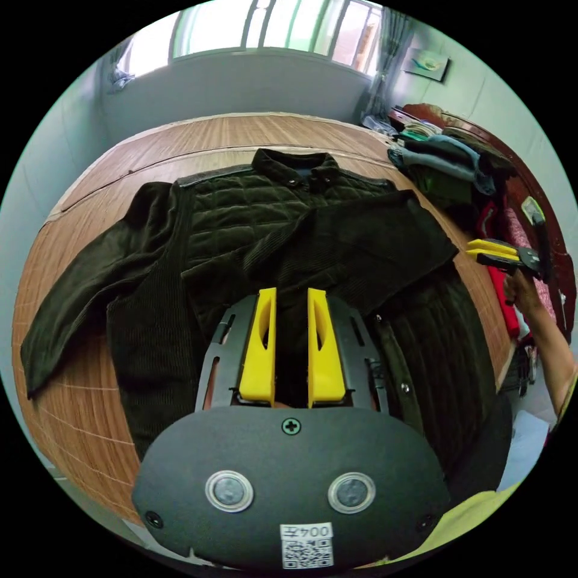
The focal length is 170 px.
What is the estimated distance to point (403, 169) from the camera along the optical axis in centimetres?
49.9

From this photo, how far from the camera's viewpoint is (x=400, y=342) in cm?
19.1

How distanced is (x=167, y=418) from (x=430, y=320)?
0.37 m

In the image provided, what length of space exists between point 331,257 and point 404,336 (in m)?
0.15

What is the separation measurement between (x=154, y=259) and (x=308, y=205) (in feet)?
0.86

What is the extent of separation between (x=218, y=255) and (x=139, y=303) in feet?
0.39

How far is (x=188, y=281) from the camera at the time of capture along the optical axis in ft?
0.58

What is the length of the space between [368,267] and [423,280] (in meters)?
0.13

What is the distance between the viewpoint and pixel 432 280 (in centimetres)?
25.6

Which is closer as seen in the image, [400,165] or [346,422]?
[346,422]

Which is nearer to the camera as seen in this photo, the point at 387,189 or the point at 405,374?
the point at 405,374

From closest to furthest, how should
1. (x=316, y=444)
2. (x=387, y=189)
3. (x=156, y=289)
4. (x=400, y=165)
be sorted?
1. (x=316, y=444)
2. (x=156, y=289)
3. (x=387, y=189)
4. (x=400, y=165)

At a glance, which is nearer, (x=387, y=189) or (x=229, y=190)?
(x=229, y=190)

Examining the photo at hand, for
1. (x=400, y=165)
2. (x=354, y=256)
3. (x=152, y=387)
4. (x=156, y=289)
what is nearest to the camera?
(x=152, y=387)

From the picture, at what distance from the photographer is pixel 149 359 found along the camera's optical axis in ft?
0.44

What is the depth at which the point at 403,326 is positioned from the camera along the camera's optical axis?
0.20 m

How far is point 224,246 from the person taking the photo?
0.693 feet

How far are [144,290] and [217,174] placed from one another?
26.7 centimetres

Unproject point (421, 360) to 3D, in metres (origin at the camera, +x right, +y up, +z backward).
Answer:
(0.183, -0.094, -0.183)

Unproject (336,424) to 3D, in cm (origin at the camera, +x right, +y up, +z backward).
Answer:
(1.5, -4.3, -4.4)

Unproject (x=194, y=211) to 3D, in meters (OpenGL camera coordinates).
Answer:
(-0.156, 0.134, -0.231)

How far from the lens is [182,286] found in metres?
0.18

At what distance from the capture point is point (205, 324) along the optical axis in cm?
16.4
